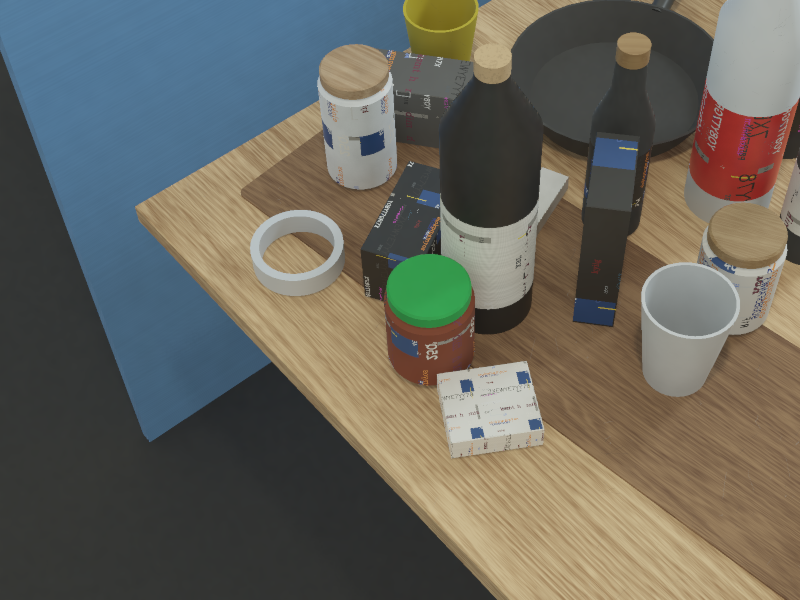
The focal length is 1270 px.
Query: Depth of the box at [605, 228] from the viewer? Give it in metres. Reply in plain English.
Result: Seen from the camera, the box at [605, 228] lies at a depth of 1.11 m.
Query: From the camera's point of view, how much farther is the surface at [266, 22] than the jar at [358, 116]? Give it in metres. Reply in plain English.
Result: The depth offset of the surface at [266, 22] relative to the jar at [358, 116] is 0.37 m.
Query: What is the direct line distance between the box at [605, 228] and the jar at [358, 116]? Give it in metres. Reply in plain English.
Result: The distance separating the box at [605, 228] and the jar at [358, 116] is roughly 0.29 m.
